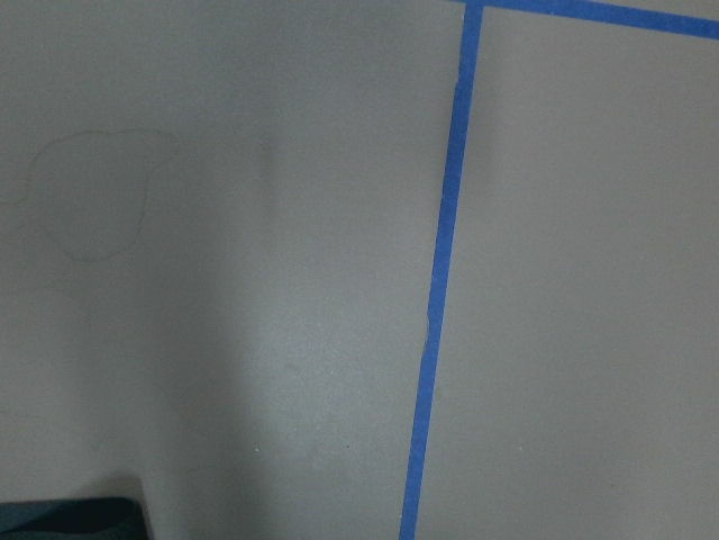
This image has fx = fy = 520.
The camera sees the spot at (677, 207) at a depth of 312 millimeters.
The estimated depth of the spot at (111, 425) from the camera is 302 millimeters.
The camera's distance to the spot at (170, 105) comes out to 274 millimeters.
